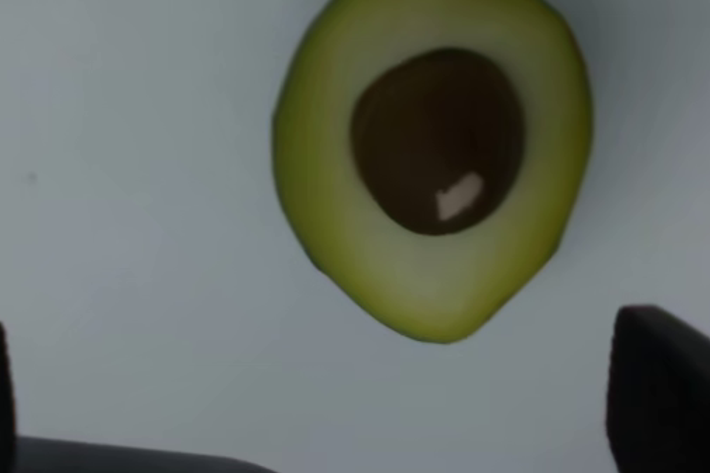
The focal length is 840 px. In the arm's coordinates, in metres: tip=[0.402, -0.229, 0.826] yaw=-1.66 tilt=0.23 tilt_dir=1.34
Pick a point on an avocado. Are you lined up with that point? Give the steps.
Avocado: at (432, 124)
Going straight down, the gripper lands at: (366, 187)
Error right in the picture ≈ 0.012 m
Error up in the picture ≈ 0.013 m
Picture right, in the arm's axes = (cos(yaw), sin(yaw)) = (cos(-1.66), sin(-1.66)) = (-0.089, -0.996)
Picture up, in the arm's axes = (-sin(yaw), cos(yaw)) = (0.996, -0.089)
Move = error right × picture right + error up × picture up = 0.012 × (-0.089, -0.996) + 0.013 × (0.996, -0.089) = (0.012, -0.013) m
Goal = tip + move = (0.402, -0.229) + (0.012, -0.013) = (0.414, -0.242) m
Length of the move = √(0.012² + (-0.013)²) = 0.018 m
Lined up (within 0.02 m)? 0.018 < 0.02, so yes
